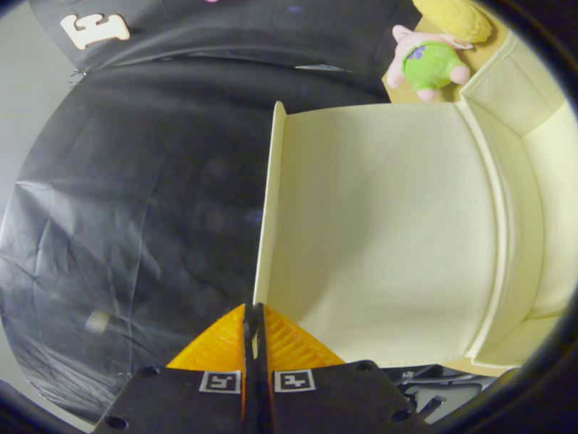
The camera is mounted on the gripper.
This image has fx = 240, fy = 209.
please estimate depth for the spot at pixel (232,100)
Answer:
It's 24.4in away.
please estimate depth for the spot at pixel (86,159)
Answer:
It's 20.2in away.
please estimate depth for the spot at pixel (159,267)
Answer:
It's 20.2in away.
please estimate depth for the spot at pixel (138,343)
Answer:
It's 18.1in away.
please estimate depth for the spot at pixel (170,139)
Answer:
It's 22.4in away.
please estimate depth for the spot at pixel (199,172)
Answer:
It's 22.4in away.
